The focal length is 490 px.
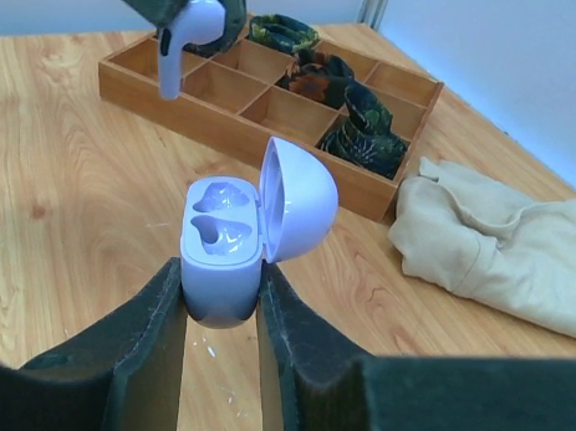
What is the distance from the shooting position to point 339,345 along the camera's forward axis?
3.31 inches

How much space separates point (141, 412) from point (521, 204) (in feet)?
1.664

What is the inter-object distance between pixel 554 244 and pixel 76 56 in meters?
0.589

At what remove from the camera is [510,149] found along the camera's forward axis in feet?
2.147

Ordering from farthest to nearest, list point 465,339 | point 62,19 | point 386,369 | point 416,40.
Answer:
point 416,40 > point 62,19 > point 465,339 > point 386,369

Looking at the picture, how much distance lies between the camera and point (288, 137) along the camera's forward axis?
1.680 ft

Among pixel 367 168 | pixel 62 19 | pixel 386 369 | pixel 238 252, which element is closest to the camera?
pixel 386 369

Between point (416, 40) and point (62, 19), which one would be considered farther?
point (416, 40)

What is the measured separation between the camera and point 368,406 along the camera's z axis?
0.118 ft

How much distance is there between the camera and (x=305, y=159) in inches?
4.91

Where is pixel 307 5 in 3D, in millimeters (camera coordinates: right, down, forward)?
(34, -363, 832)

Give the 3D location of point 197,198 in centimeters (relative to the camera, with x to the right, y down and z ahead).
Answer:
(-2.5, -0.5, 13.3)

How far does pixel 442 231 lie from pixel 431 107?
0.218 m

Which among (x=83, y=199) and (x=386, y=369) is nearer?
(x=386, y=369)

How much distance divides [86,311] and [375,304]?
232 millimetres

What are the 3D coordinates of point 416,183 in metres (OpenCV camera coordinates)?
(0.114, -0.029, 0.444)

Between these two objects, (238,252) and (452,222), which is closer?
(238,252)

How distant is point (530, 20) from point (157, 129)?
1.651ft

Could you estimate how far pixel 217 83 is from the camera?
1.878ft

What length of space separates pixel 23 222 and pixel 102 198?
2.82 inches

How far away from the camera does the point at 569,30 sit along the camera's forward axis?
0.615 meters

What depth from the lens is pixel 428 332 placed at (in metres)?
0.407

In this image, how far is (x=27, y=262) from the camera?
14.36 inches
